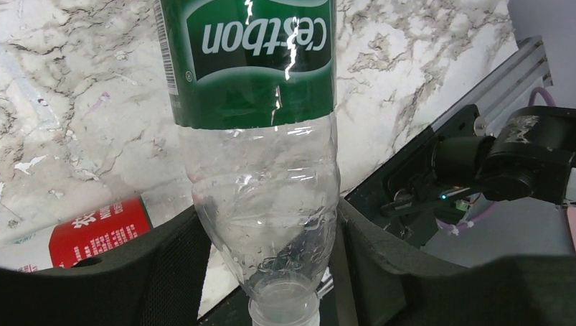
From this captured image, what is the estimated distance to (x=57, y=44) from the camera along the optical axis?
21.1 centimetres

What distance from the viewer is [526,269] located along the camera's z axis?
0.110 ft

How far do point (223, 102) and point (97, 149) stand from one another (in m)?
0.18

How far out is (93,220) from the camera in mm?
188

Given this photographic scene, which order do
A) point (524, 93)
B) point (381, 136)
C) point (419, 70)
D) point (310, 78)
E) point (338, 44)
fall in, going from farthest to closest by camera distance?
point (524, 93) → point (419, 70) → point (381, 136) → point (338, 44) → point (310, 78)

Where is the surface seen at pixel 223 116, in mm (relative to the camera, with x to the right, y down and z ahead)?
(-18, -13, 89)

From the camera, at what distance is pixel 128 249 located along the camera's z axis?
0.275ft

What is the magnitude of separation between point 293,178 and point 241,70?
0.04 m

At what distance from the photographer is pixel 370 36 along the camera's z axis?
1.136 ft

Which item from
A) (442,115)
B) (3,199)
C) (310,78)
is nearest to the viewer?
(310,78)

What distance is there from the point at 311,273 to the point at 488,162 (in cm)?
28.3

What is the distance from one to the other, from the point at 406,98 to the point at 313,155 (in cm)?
32.3

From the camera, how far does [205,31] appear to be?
0.265 feet

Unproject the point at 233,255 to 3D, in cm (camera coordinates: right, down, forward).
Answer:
(-1.9, 3.2, 10.8)

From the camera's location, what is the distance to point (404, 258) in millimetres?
75

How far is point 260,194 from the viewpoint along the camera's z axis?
0.315 feet

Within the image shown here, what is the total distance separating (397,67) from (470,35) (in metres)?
0.15

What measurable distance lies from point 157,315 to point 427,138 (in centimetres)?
39.1

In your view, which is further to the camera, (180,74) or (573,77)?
(573,77)

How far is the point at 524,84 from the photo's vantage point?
50.2 cm

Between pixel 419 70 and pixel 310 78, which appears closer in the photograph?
pixel 310 78

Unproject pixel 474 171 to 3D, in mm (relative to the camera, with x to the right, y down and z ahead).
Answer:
(207, 9, 344)

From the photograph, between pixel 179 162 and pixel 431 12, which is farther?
pixel 431 12
